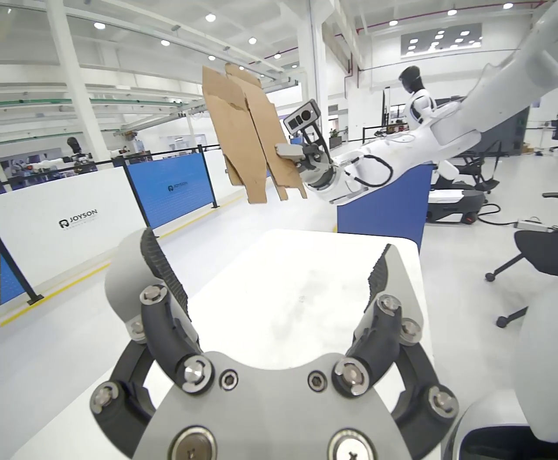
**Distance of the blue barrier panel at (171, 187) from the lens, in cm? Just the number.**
327

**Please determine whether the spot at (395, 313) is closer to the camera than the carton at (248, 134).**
Yes.

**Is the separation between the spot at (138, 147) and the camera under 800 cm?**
Yes.

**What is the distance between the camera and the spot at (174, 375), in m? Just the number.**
0.06

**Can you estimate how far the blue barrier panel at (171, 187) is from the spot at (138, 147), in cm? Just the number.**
335

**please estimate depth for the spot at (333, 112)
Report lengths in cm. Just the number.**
662

